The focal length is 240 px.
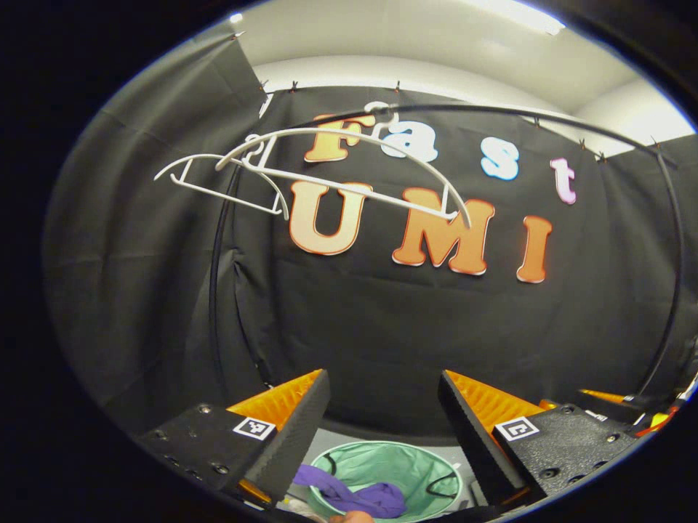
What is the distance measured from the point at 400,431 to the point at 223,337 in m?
0.91

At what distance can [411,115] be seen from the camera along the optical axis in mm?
749

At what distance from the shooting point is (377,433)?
2.675 ft

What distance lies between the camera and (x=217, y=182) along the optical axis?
779 millimetres

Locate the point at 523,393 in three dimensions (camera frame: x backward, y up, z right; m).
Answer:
(-0.706, -0.737, 0.800)

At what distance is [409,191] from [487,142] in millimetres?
489

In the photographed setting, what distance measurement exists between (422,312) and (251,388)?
83.9 cm

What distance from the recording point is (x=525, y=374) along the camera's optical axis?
71.4cm

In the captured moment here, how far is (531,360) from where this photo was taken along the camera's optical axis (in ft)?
2.32

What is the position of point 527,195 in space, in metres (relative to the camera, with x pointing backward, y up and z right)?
(-0.731, 0.332, 0.737)

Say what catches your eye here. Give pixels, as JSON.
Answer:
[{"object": "crumpled purple garment", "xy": [359, 496]}, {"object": "round green hamper", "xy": [395, 465]}, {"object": "black rail", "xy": [504, 112]}]

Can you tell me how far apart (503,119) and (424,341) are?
1212 millimetres

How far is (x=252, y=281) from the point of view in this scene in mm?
943

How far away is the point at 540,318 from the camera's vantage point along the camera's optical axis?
70.3 cm

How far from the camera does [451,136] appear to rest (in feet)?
2.46
